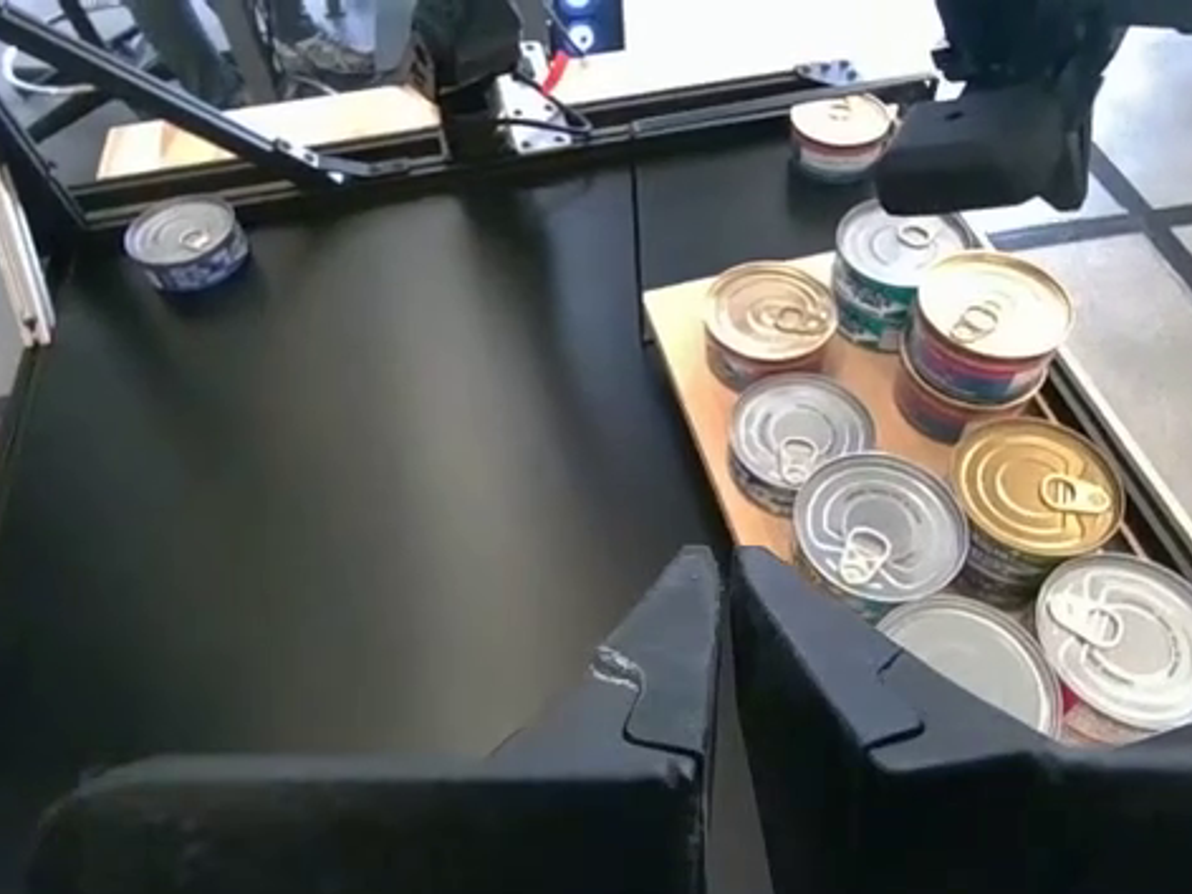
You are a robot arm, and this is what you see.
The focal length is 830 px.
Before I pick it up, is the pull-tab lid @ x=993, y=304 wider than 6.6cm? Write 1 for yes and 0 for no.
1
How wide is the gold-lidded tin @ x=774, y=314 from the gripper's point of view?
8.3cm
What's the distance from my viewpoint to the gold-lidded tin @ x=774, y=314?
52.3cm
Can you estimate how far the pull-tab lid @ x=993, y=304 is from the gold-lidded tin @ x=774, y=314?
13.1cm
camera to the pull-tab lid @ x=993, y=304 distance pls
46.0cm
